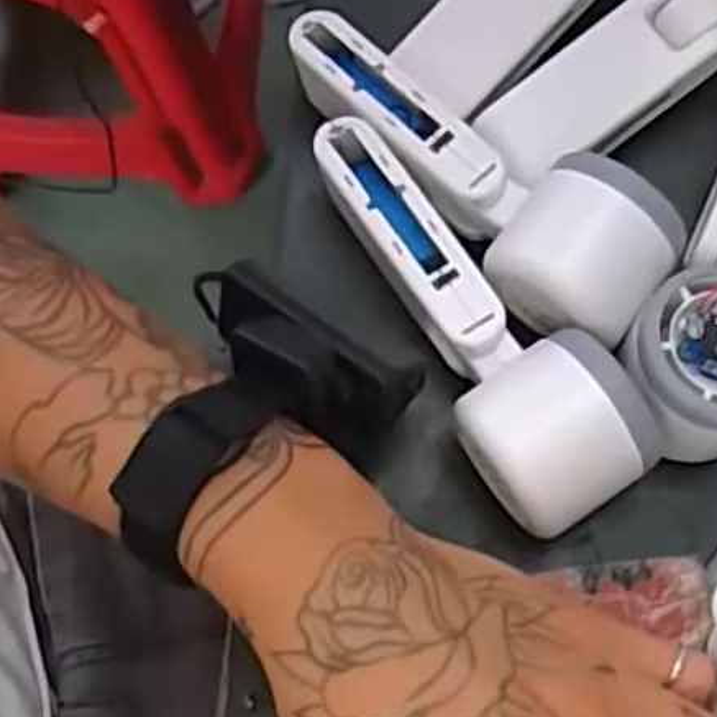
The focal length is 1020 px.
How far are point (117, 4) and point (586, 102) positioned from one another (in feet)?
2.020

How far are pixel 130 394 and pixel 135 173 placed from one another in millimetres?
835

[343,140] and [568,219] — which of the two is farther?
[343,140]

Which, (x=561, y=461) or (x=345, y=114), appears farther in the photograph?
(x=345, y=114)

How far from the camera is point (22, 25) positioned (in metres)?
1.202

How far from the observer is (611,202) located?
344 millimetres

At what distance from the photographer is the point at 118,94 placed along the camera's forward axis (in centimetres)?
124.8

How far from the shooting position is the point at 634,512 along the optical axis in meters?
0.375

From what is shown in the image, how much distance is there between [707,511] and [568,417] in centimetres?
8.2

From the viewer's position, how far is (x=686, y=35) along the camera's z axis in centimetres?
38.0

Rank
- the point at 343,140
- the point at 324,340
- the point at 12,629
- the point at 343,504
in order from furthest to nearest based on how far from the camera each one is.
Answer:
1. the point at 12,629
2. the point at 343,140
3. the point at 324,340
4. the point at 343,504

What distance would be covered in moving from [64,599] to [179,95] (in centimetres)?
65.2

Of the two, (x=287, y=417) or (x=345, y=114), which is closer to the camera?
(x=287, y=417)

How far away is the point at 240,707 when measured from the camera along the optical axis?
360mm

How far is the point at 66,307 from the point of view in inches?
12.89

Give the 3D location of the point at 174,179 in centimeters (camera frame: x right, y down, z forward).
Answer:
(-19.1, -19.0, 111.8)

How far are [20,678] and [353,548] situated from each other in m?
0.271

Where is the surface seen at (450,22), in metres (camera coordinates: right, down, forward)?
(0.037, -0.130, 0.395)

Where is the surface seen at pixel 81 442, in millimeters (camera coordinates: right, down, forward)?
(-79, 25, 307)

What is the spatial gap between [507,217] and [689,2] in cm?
11.4

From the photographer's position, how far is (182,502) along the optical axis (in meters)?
0.293

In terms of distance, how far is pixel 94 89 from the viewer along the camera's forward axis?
1247 mm

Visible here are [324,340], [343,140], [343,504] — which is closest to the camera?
[343,504]
